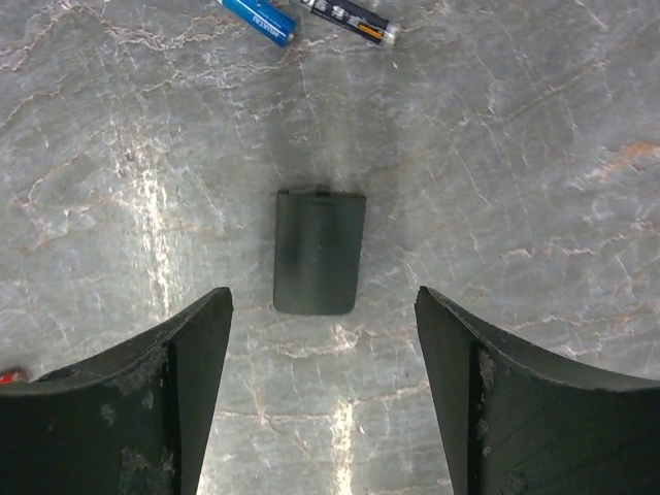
Sighting down the gripper, is the blue battery seen at column 258, row 18 within 4 cm of that line? (yes/no) -> no
Give me the depth of the blue battery seen at column 258, row 18. Tell me briefly. -> About 14.4 cm.
Is 4.7 cm more than the distance from the fingertips to the small black cover seen at column 320, row 251? (yes/no) -> yes
